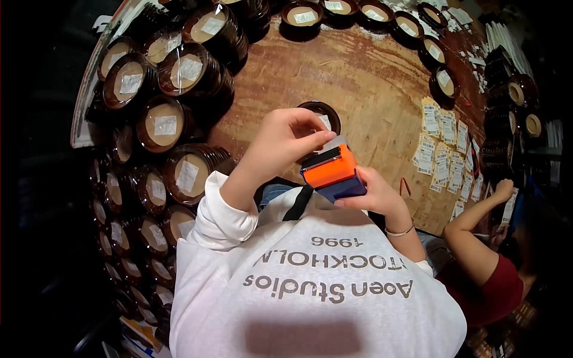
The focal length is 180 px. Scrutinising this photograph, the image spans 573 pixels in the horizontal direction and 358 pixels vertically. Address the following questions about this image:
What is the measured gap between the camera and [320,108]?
47.5 cm

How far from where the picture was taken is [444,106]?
0.53 metres

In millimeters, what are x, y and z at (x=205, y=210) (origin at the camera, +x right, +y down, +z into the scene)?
(-123, 41, 229)

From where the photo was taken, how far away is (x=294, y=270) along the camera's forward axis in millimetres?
203

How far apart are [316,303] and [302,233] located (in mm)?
120

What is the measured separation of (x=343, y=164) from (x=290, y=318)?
179 mm

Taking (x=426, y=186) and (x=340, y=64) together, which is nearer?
(x=340, y=64)

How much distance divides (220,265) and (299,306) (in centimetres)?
12.4

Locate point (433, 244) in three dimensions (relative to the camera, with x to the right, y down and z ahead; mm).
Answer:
(530, 246, 523)

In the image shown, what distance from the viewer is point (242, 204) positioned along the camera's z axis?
0.24 meters

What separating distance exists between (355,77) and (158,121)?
0.62 meters

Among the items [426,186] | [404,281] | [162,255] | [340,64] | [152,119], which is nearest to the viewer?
[404,281]

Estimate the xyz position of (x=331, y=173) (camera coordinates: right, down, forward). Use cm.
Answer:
(4.2, -0.8, 21.3)

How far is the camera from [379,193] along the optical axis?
10.02 inches

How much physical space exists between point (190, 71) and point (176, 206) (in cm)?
34.8

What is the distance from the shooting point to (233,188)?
0.703ft

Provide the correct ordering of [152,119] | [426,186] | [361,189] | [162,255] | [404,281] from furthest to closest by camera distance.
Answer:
[426,186] → [162,255] → [152,119] → [361,189] → [404,281]

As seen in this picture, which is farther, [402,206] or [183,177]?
[183,177]

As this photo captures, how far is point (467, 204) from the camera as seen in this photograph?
575mm

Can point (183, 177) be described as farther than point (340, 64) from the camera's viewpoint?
No

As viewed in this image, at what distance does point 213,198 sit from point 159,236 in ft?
1.39

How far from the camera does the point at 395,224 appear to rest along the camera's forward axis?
278 millimetres

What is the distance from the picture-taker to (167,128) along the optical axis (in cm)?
37.7
